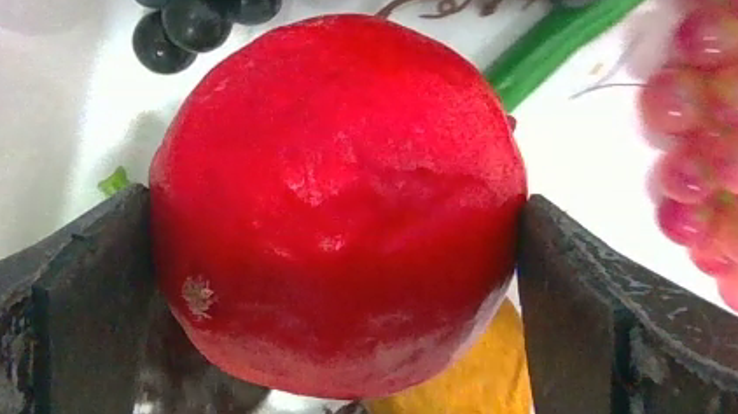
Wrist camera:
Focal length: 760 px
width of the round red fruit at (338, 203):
0.06 meters
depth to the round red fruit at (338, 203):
0.12 meters
